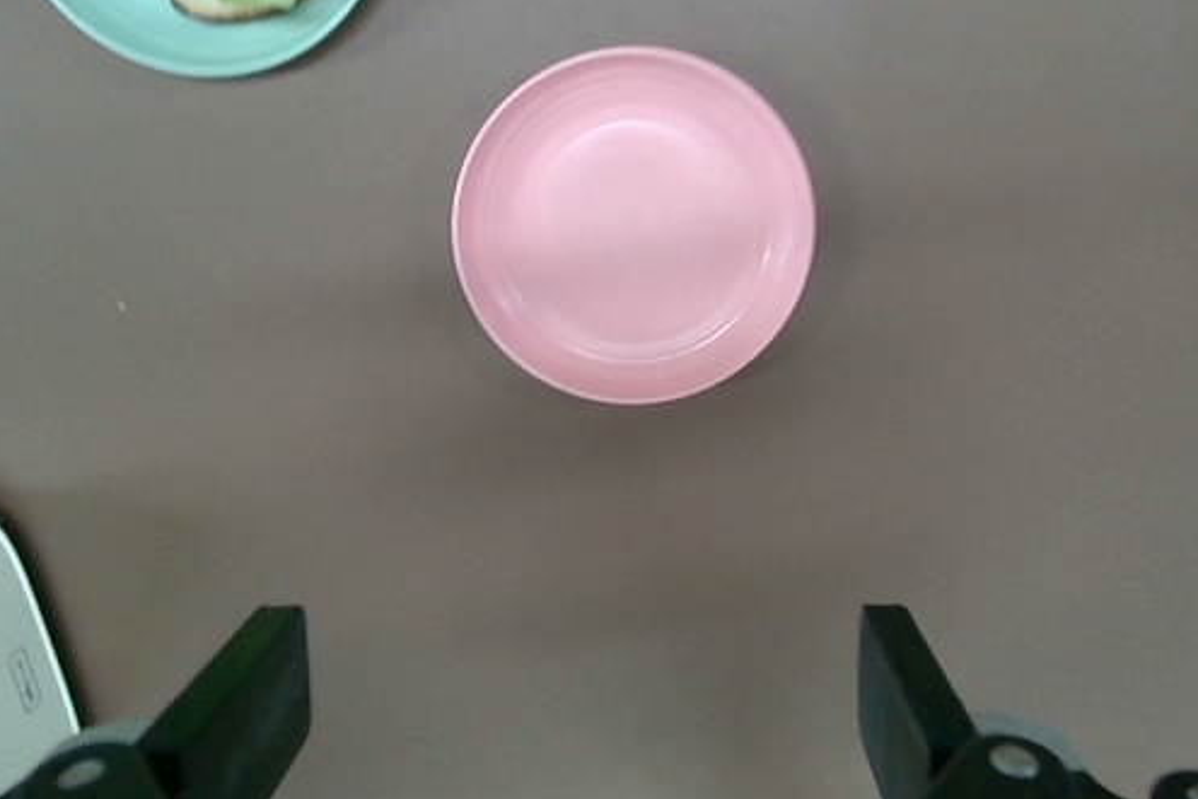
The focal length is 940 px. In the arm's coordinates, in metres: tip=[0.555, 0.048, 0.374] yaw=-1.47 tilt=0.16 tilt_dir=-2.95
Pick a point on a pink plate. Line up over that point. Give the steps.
Pink plate: at (634, 203)
Spot straight below the gripper: (615, 220)
Error right in the image: about 0.011 m
Error up in the image: about 0.009 m
Image right, in the arm's axes = (cos(yaw), sin(yaw)) = (cos(-1.47), sin(-1.47)) = (0.101, -0.995)
Image up, in the arm's axes = (-sin(yaw), cos(yaw)) = (0.995, 0.101)
Move = error right * image right + error up * image up = 0.011 * (0.101, -0.995) + 0.009 * (0.995, 0.101) = (0.010, -0.010) m
Target = tip + move = (0.555, 0.048) + (0.010, -0.010) = (0.565, 0.038) m
Length of the move = sqrt(0.010^2 + (-0.010)^2) = 0.014 m
Lined up already (within 0.02 m)? 0.014 < 0.02, so yes
